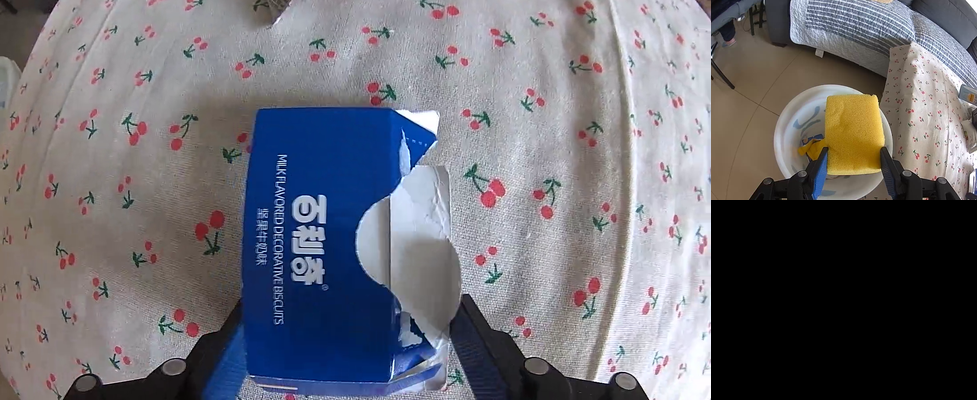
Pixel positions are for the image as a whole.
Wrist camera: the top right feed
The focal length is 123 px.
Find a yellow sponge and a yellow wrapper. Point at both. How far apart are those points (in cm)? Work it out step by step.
Yellow sponge: at (853, 131), depth ≈ 11.0 cm
Yellow wrapper: at (811, 147), depth ≈ 29.2 cm
Gap in the image plane ≈ 12.3 cm
Depth gap = 29.2 - 11.0 = 18.2 cm
Total distance = √(gap in the image plane² + depth gap²) = √(12.3² + 18.2²) = 22.0 cm
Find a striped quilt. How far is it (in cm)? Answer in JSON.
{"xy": [851, 23], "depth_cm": 37.0}
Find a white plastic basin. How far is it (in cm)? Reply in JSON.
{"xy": [787, 123], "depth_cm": 17.3}
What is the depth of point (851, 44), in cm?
45.9
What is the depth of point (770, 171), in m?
0.371
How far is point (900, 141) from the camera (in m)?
0.215
